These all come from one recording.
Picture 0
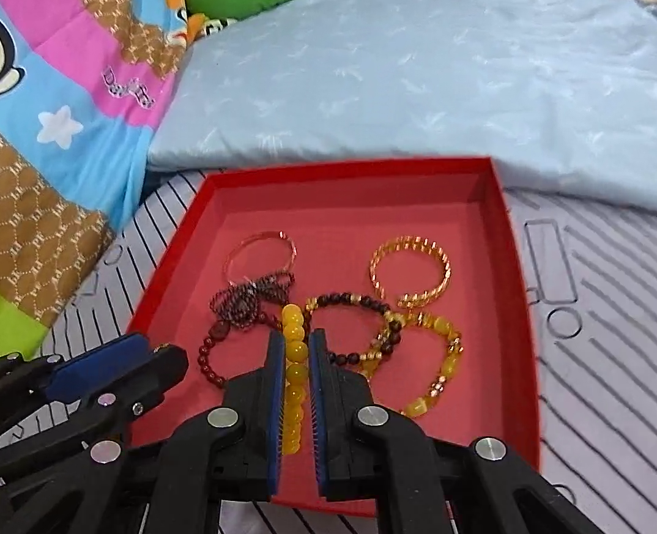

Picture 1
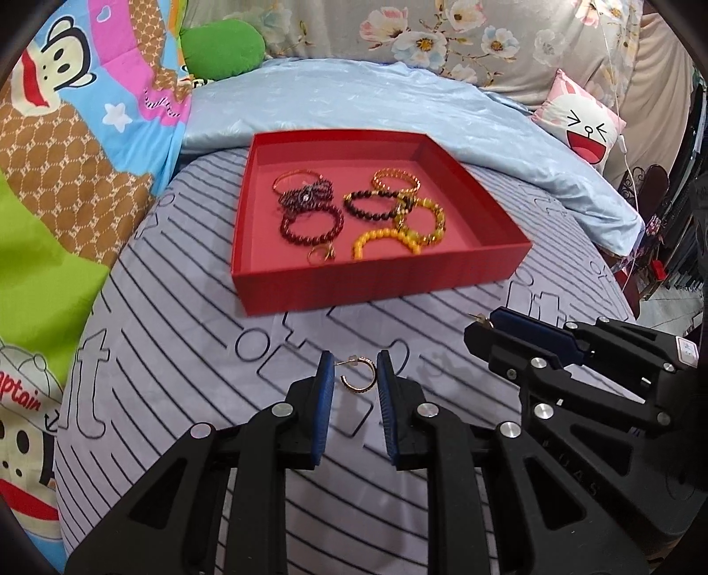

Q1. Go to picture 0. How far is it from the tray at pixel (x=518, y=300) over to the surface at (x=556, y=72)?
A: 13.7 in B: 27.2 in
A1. A

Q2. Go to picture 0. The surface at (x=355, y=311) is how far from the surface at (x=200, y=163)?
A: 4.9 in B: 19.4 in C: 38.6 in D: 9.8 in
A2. D

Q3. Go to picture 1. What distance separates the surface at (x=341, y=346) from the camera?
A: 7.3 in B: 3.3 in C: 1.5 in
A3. A

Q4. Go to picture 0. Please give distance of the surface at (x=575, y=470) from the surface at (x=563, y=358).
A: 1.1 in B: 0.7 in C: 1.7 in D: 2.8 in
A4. D

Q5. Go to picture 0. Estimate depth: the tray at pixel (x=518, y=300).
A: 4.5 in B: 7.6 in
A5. B

